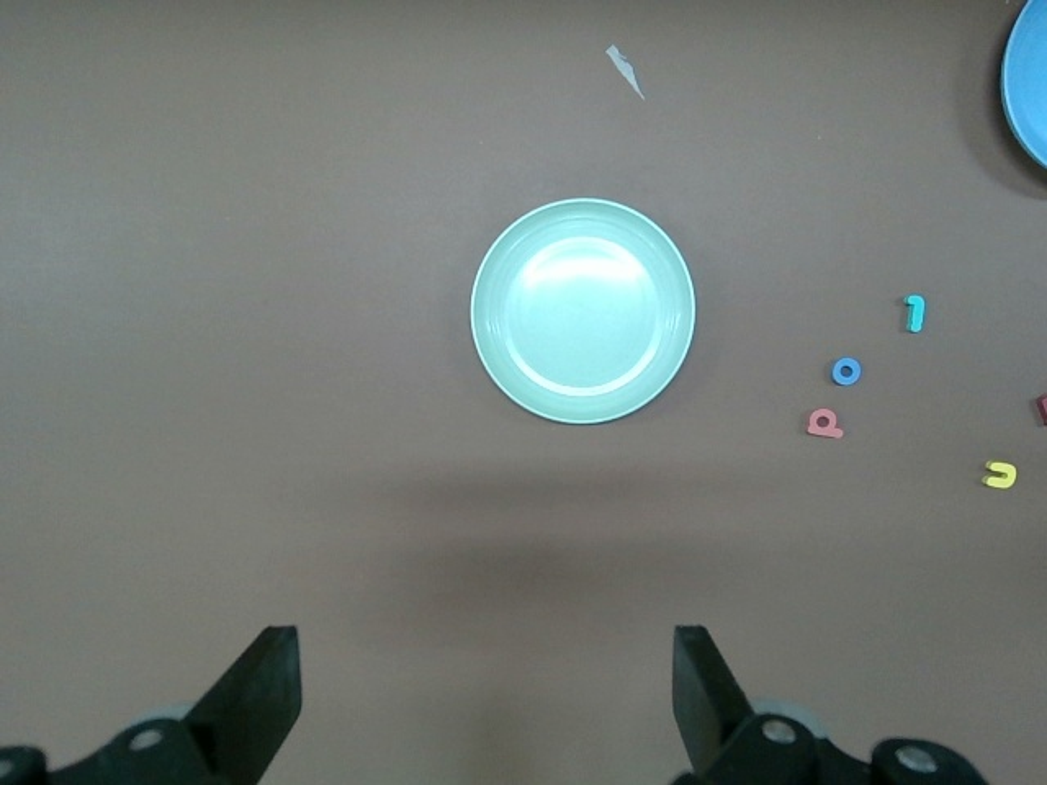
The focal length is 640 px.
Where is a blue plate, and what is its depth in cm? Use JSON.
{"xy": [583, 293], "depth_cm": 57.4}
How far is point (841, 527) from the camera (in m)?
0.594
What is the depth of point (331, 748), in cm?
64.5
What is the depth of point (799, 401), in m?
0.583
